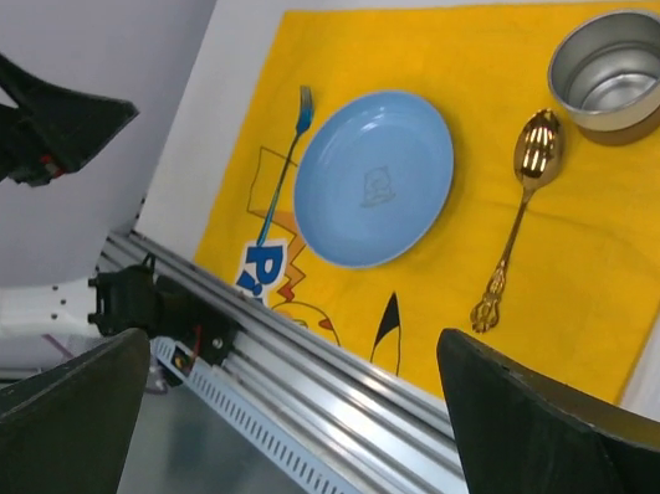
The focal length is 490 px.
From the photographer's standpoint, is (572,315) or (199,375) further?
(199,375)

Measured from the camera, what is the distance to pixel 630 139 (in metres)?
0.40

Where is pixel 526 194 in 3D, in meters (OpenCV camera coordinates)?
(0.176, -0.047, 0.449)

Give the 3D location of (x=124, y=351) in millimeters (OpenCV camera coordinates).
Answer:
(-54, 27, 123)

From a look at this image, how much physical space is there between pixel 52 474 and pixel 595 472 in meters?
0.09

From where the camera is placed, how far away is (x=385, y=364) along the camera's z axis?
499mm

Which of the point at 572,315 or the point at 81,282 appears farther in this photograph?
the point at 81,282

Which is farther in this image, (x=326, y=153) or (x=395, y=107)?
(x=326, y=153)

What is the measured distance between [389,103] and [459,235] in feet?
0.56

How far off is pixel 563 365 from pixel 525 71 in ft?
0.89

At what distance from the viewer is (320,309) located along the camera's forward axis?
1.849 feet

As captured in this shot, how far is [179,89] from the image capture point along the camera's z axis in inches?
35.64

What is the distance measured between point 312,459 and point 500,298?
26.8 centimetres

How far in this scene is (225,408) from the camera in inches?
24.37

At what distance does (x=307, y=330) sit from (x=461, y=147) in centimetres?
26.2

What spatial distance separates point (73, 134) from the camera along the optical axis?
378mm

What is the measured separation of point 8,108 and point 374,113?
35.9 cm

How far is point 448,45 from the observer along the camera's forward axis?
20.89 inches

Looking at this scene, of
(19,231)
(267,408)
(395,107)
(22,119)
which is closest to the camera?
(22,119)

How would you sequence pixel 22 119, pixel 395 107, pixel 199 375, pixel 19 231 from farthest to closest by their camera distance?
1. pixel 19 231
2. pixel 199 375
3. pixel 395 107
4. pixel 22 119

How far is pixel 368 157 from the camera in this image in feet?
1.83

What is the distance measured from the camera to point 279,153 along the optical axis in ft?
2.15

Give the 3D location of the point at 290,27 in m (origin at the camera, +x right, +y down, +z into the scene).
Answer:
(-0.056, -0.308, 0.692)
